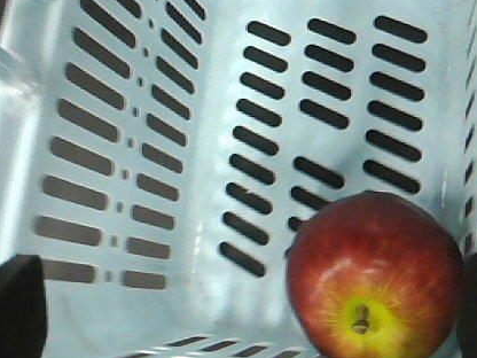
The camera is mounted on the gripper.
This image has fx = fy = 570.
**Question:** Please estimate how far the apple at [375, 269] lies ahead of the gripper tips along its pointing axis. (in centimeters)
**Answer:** Approx. 10.8 cm

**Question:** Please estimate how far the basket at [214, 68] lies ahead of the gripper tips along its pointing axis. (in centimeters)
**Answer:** Approx. 26.0 cm

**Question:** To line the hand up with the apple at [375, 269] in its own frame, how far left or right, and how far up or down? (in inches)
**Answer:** Right: 2.1 in, down: 2.4 in

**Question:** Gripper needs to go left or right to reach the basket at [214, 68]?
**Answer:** Left

